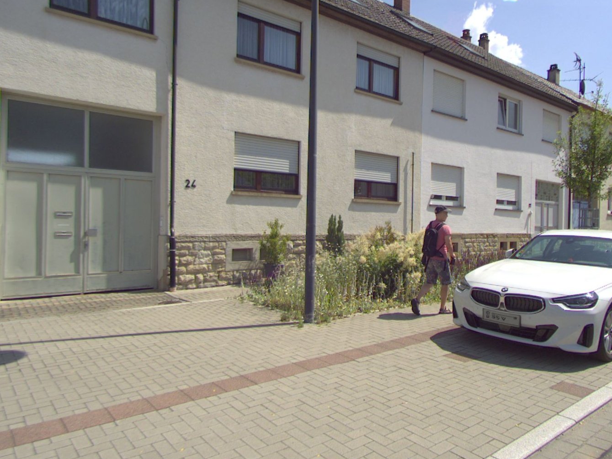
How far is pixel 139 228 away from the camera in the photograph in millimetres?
9475

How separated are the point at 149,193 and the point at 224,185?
155 cm

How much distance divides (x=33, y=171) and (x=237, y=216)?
389cm

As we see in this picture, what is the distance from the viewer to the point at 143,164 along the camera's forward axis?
31.2 ft

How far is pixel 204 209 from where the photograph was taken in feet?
32.5

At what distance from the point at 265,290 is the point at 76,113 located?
4.75 metres

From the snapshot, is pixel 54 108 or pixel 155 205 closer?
pixel 54 108

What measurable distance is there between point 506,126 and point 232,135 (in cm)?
1166

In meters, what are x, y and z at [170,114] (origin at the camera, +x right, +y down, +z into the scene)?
(-2.75, -2.26, 9.46)

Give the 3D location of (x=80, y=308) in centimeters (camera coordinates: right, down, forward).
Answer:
(-365, 124, 769)

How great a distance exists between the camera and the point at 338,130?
12.0 metres

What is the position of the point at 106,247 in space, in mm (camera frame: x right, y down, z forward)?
(-3851, 332, 9117)

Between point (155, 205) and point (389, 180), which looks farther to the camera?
point (389, 180)

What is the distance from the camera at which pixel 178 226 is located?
9.62 metres

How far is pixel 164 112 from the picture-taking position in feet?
30.9

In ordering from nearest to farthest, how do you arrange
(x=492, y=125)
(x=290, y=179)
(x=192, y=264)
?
(x=192, y=264), (x=290, y=179), (x=492, y=125)

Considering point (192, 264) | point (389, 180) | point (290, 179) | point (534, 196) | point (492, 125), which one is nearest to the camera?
point (192, 264)

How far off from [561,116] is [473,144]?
6998 millimetres

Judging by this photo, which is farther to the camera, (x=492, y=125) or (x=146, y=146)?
(x=492, y=125)

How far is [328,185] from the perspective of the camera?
11857 mm

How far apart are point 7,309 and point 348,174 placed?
7.98 metres

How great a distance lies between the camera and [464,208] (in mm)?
15253

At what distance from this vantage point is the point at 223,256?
1012 centimetres
